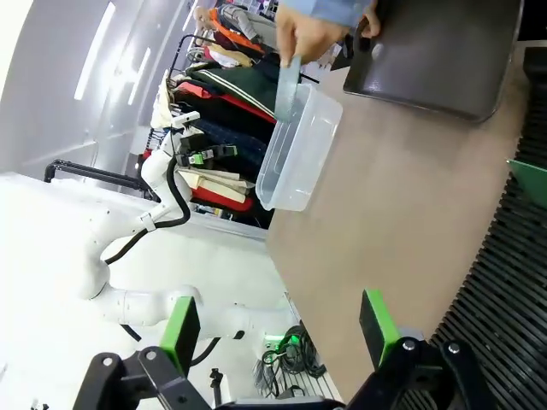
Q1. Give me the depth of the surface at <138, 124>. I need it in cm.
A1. I'd estimate 607.7 cm.

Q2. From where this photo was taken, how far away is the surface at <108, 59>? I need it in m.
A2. Roughly 3.114 m from the viewpoint.

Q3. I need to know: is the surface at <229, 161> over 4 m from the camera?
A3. No.

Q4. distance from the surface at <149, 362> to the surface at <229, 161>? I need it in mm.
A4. Around 1968 mm.

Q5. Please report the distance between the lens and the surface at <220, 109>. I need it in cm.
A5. Estimated at 181.2 cm.

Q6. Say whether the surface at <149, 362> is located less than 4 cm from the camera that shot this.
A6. No.

